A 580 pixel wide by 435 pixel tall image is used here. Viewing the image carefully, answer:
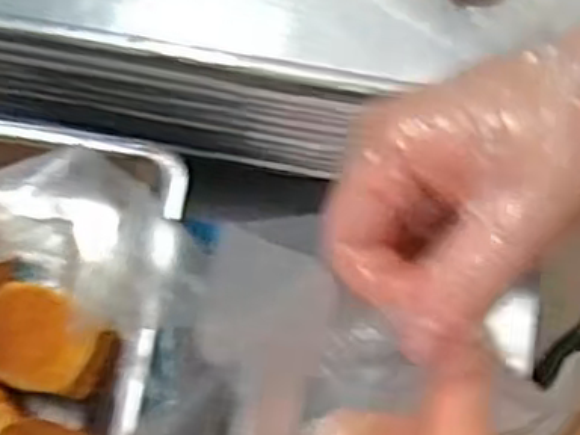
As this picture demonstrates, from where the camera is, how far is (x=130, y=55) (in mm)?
511

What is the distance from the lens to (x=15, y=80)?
57.0cm

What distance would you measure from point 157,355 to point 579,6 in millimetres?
304

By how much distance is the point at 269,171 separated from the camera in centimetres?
61.0

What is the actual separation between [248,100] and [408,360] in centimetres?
25.7

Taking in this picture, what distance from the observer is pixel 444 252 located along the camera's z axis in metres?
0.307

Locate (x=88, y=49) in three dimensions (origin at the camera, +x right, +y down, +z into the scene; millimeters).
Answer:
(-103, -86, 515)

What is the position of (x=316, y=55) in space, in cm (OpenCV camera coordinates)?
(1.4, -8.7, 53.9)

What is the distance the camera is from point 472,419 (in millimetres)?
301

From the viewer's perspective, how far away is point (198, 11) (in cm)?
55.3

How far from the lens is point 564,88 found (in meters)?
0.303

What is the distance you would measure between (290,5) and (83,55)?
118mm

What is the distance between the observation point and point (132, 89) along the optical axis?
0.549 metres

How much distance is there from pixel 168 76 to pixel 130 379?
0.159 m

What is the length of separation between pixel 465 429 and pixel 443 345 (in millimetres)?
26

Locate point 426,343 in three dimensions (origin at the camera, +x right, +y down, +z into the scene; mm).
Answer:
(41, 38, 301)

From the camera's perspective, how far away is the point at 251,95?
52.4 centimetres
